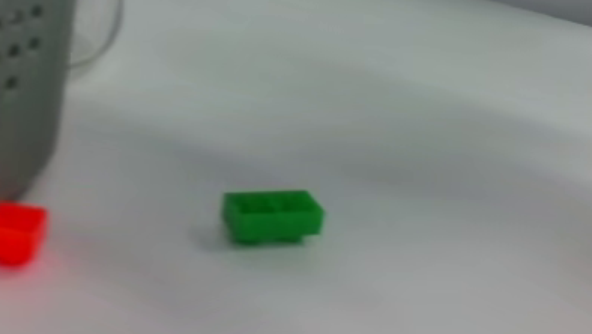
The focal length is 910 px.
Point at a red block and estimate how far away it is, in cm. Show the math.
Location: (12, 235)
Endpoints: (7, 267), (16, 203)
Size in pixels = sqrt((16 - 7)**2 + (267 - 203)**2) = 65 px
Physical size ~ 1.9 cm
Distance from the camera = focal length * physical size / size in pixels = 910 * 1.9 / 65 = 26.6 cm
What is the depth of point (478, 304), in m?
0.293
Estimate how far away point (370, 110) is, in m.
0.447
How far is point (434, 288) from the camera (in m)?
0.299
